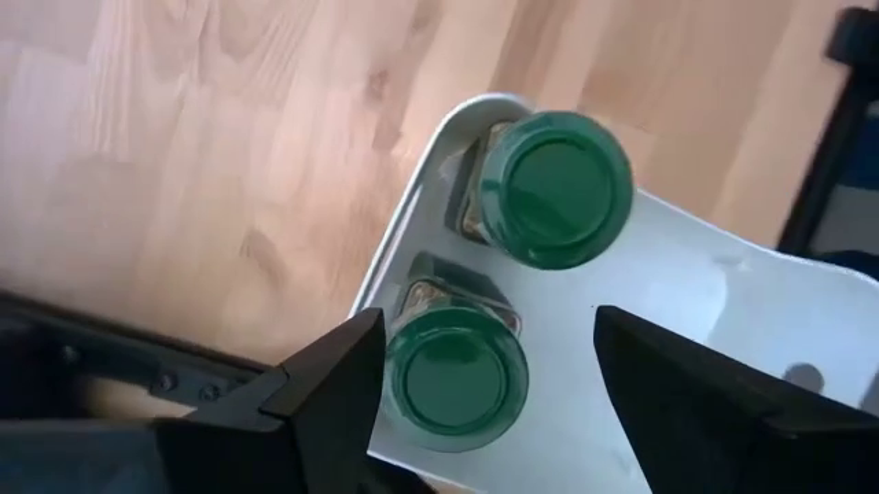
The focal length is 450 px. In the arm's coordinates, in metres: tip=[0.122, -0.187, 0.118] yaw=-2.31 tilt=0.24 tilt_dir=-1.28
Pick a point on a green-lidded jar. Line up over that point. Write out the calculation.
Green-lidded jar: pixel (456, 375)
Where the gripper would land: (470, 308)
Error right in the picture ≈ -0.005 m
Error up in the picture ≈ -0.020 m
Picture right, in the arm's axes = (cos(yaw), sin(yaw)) = (cos(-2.31), sin(-2.31)) = (-0.674, -0.739)
Picture up, in the arm's axes = (-sin(yaw), cos(yaw)) = (0.739, -0.674)
Move = error right * picture right + error up * picture up = -0.005 * (-0.674, -0.739) + (-0.020) * (0.739, -0.674) = (-0.011, 0.017) m
Goal = tip + move = (0.122, -0.187) + (-0.011, 0.017) = (0.111, -0.170) m
Distance to move = sqrt((-0.011)^2 + 0.017^2) = 0.02025 m
Already lined up (within 0.02 m)? 0.02025 >= 0.02, so no
